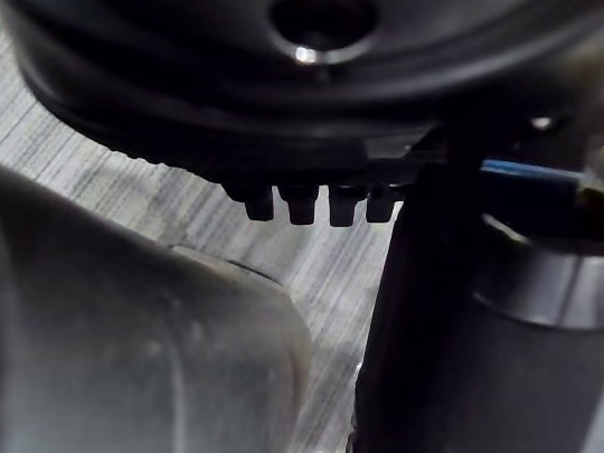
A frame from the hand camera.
> depth from camera for point x=554, y=161
A rough figure will do. Tell me briefly.
Approximately 5 cm.
> What is the distance between the camera and point x=67, y=356? A rough figure will do. Tell me briefly.
About 8 cm from the camera.
> What's the camera depth reading for point x=507, y=166? A rough figure will do. Tell me briefly.
The camera is 5 cm from point x=507, y=166.
> Who's closer to the camera, point x=118, y=326 or point x=55, y=104? Tell me briefly.
Point x=55, y=104 is closer to the camera.
